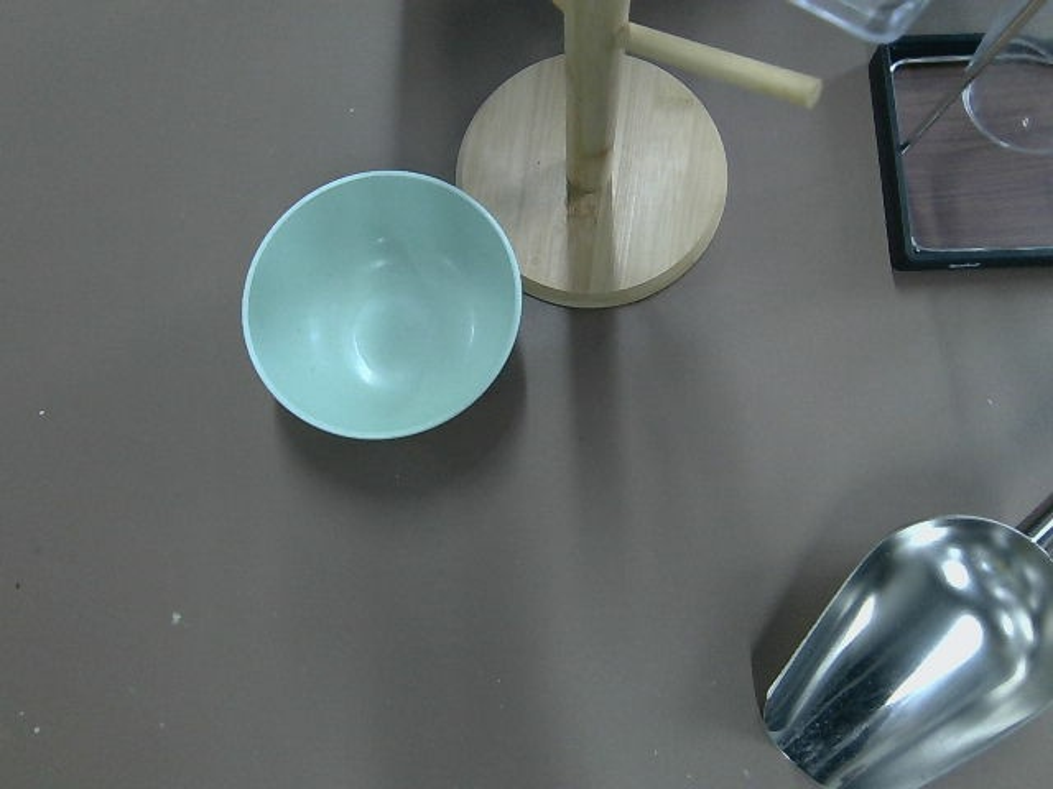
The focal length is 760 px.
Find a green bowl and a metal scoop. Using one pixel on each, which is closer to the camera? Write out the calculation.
Green bowl: pixel (382, 303), depth ≈ 41.4 cm
Metal scoop: pixel (923, 664), depth ≈ 35.2 cm
Comparison: 35.2 < 41.4
Closer: metal scoop
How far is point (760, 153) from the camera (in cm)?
43.4
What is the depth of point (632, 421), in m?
0.41
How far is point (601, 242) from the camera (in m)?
0.41
